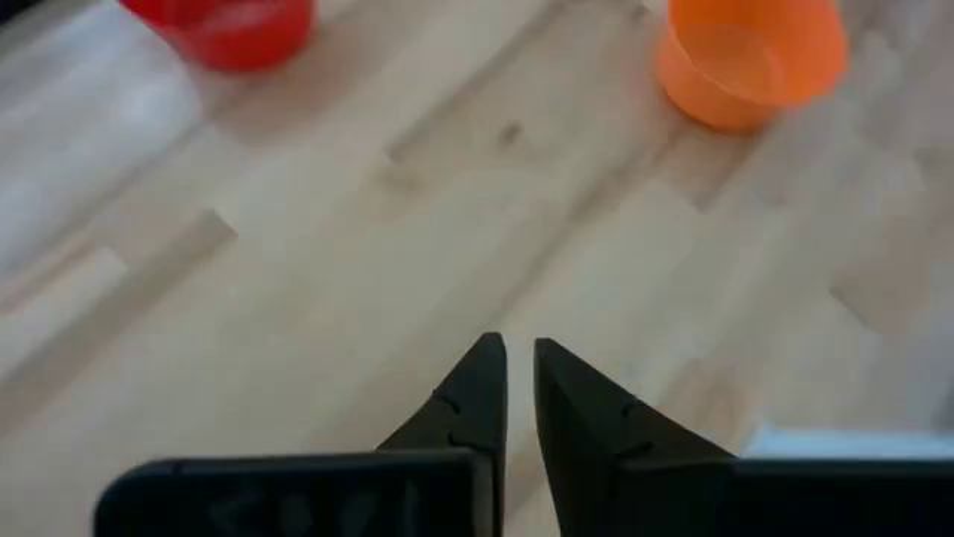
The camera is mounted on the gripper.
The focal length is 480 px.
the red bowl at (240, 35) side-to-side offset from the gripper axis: Left by 151 mm.
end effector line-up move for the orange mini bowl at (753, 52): Right by 189 mm, up by 88 mm.
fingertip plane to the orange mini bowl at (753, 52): 290 mm.
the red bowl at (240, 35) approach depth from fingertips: 211 mm.
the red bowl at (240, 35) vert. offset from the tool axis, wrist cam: Up by 91 mm.
